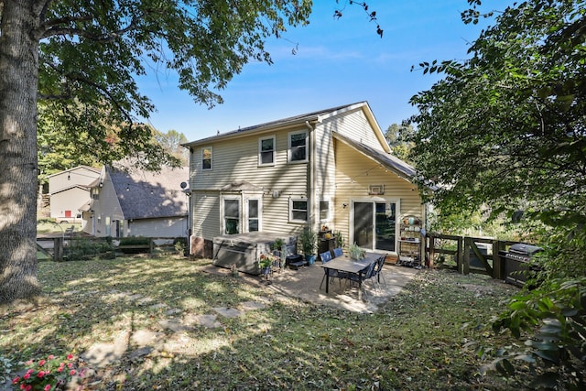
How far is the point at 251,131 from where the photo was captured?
12.7 metres

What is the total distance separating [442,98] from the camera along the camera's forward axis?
3.99 m

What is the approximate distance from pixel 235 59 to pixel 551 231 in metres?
8.39

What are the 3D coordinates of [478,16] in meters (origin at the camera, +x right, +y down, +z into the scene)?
(2.63, -2.53, 3.76)

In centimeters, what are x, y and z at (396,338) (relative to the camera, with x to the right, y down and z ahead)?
(174, 241, 448)

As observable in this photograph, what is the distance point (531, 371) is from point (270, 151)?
12.1m

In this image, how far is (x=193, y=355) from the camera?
388 cm

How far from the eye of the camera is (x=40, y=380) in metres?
2.52

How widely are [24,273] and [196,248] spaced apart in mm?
7912

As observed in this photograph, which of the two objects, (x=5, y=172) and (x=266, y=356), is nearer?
(x=266, y=356)

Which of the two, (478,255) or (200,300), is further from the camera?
(478,255)

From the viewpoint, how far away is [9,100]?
4.99 meters

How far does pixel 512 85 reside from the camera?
306 cm

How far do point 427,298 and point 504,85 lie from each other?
548cm

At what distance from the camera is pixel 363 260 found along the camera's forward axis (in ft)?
25.2

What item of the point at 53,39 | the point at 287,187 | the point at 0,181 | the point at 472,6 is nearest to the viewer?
the point at 472,6

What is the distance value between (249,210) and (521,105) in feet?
37.5

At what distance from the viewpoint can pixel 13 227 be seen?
4902 millimetres

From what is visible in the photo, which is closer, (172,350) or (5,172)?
(172,350)

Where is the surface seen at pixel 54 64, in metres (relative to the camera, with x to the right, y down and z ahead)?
(-7.50, -4.12, 8.34)

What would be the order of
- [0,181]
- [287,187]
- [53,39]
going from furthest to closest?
[287,187], [53,39], [0,181]

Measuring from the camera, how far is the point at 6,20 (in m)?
5.09

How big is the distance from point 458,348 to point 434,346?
31 cm
